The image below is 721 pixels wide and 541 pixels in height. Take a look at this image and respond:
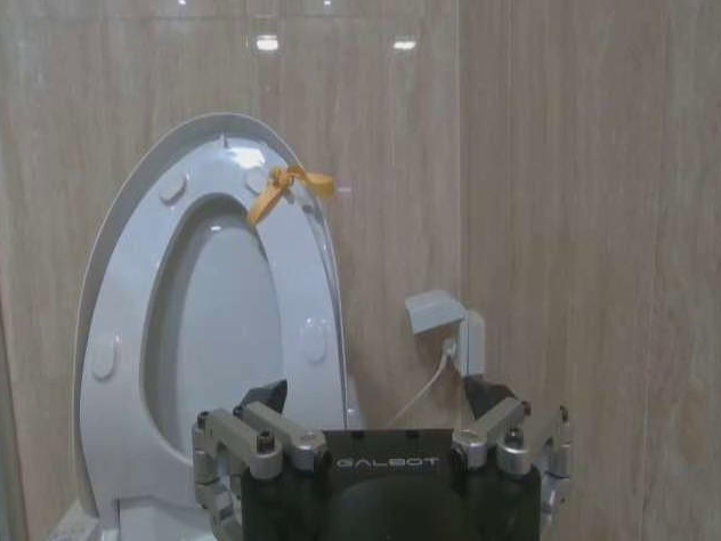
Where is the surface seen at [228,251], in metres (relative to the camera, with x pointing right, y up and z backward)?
(-0.215, 0.023, -0.604)

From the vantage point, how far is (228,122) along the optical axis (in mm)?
610

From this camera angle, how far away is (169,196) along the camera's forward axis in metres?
0.57

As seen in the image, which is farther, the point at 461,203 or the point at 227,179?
the point at 461,203

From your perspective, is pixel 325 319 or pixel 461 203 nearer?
pixel 325 319

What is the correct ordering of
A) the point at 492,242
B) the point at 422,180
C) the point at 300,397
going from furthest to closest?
the point at 422,180 > the point at 492,242 > the point at 300,397

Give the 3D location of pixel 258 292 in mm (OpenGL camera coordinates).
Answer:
(-165, -27, -598)

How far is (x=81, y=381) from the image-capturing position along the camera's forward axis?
52.4 centimetres

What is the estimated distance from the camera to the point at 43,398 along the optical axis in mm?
843

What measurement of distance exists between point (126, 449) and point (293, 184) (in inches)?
14.80

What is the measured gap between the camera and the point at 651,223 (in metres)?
0.36

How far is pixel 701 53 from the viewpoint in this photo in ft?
1.02

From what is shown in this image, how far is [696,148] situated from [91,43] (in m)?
1.04

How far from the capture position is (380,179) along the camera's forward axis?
892 millimetres

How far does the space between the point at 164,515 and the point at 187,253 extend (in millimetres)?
300

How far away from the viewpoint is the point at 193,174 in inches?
22.96

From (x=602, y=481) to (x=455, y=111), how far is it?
0.66 m

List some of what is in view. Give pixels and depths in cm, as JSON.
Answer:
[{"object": "lid", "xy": [212, 305], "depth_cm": 59.7}]
